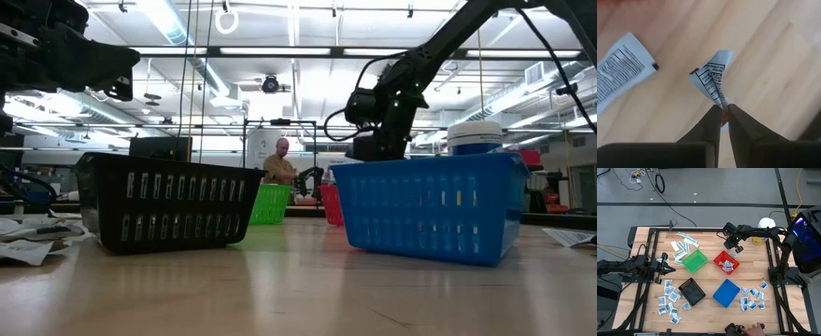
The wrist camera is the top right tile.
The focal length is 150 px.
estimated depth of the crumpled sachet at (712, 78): 3.9 inches.
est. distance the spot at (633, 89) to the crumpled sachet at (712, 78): 2.5 inches.
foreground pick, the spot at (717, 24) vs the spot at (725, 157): The spot at (717, 24).
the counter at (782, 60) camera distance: 5.8 inches.
